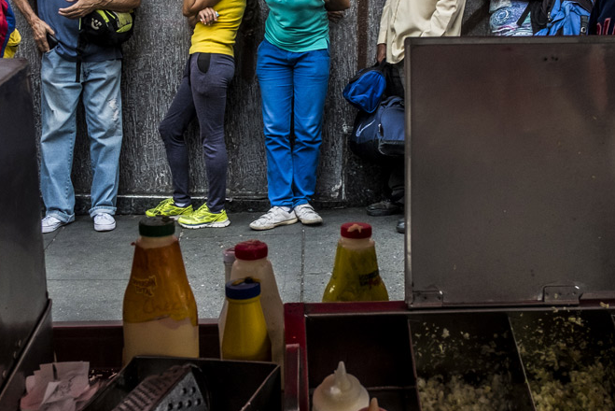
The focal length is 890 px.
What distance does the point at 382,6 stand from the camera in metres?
5.50

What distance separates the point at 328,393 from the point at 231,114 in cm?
448

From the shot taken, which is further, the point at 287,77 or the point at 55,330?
the point at 287,77

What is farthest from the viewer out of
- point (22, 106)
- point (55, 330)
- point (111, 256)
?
point (111, 256)

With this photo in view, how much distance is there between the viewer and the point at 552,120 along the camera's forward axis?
147cm

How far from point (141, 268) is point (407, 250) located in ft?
1.49

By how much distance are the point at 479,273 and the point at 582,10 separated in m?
3.82

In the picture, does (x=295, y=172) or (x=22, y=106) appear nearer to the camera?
(x=22, y=106)

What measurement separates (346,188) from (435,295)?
426 centimetres

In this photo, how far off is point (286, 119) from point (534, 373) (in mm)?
3992

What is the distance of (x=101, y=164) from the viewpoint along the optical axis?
552 cm

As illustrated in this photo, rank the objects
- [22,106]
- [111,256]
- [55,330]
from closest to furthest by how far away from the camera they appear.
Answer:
1. [22,106]
2. [55,330]
3. [111,256]

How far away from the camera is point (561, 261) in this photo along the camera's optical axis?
4.96 ft

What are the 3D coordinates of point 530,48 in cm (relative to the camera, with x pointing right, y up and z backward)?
(37, 26, -145)

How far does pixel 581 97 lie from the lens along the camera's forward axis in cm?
147

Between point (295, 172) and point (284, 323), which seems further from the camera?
point (295, 172)

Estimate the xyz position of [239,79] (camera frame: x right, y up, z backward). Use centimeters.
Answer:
(-43, 79, -558)

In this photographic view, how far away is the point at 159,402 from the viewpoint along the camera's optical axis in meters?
1.25

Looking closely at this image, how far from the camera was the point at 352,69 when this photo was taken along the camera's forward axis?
18.4 ft

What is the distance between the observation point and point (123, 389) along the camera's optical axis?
139 centimetres

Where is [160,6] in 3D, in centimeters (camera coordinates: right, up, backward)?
(-92, 125, -552)

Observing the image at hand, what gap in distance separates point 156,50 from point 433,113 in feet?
14.4

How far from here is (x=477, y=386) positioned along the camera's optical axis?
4.99 feet
